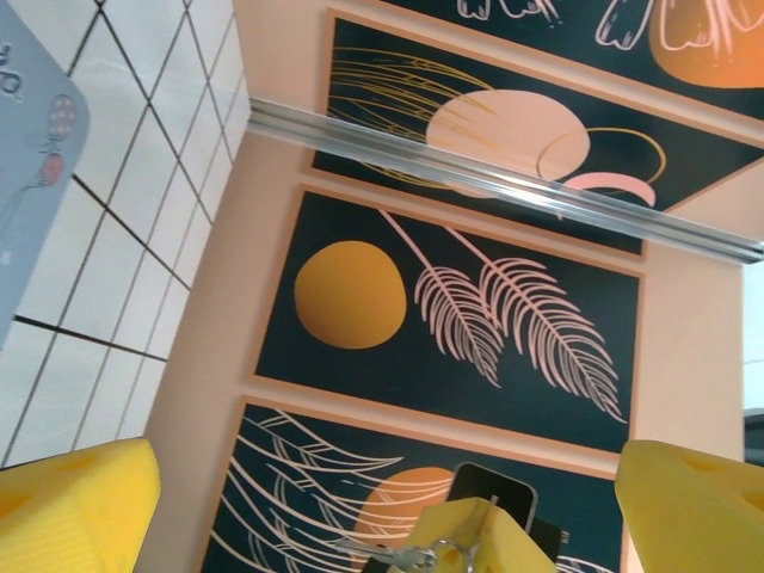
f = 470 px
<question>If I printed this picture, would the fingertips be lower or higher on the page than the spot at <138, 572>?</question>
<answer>higher</answer>
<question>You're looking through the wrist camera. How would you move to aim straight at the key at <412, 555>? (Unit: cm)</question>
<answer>right by 0.9 and down by 6.7</answer>
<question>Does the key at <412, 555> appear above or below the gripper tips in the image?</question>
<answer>below</answer>
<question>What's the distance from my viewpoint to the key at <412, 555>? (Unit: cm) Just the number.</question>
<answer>14.6</answer>
